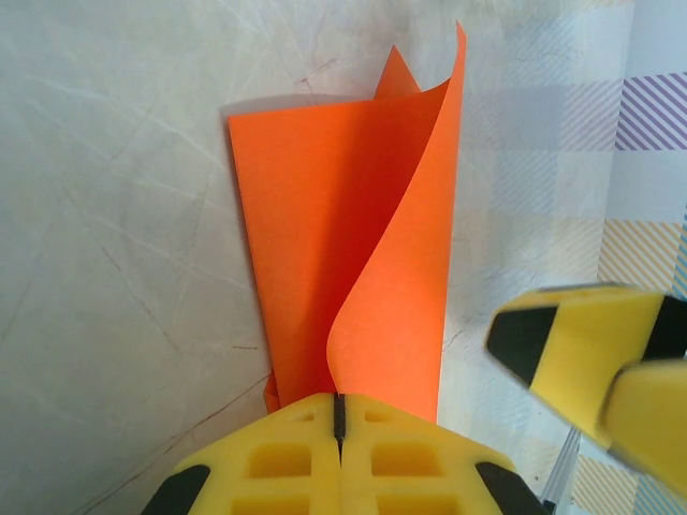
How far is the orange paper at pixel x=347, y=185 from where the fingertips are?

5.1 cm.

